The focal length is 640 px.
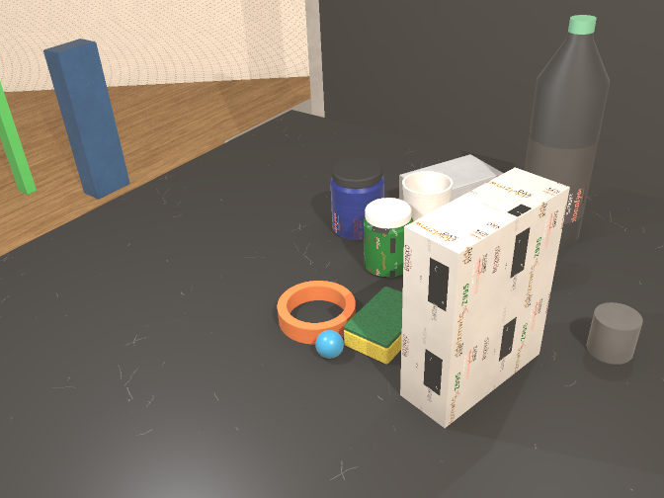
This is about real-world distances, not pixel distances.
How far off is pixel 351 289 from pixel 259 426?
0.26 metres

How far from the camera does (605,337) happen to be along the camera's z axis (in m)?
0.73

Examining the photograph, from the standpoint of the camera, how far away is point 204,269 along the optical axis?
3.067 feet

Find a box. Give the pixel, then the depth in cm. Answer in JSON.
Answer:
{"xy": [477, 290], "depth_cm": 60.2}

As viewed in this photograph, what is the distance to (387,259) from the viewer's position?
0.88 metres

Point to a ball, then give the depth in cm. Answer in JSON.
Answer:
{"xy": [329, 344], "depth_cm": 74.7}

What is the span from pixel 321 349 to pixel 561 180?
407 mm

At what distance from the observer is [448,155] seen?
1.22 metres

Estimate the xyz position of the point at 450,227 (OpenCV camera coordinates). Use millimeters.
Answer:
(107, -19, 587)

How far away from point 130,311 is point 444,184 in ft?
1.54

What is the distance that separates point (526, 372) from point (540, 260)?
14.8cm

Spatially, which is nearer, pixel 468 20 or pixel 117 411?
pixel 117 411

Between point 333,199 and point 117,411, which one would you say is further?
point 333,199

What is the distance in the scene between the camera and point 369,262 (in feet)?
2.93

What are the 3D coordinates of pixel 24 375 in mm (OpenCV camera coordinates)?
(-376, 155, 759)

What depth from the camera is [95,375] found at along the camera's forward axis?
75.5 centimetres

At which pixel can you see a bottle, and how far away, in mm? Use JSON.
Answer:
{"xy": [569, 120], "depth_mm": 838}

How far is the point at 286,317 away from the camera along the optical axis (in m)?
0.80

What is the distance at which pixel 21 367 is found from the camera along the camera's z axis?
2.534 feet

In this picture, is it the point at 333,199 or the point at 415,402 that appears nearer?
the point at 415,402

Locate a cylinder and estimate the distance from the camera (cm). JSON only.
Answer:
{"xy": [614, 333], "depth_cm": 72.3}
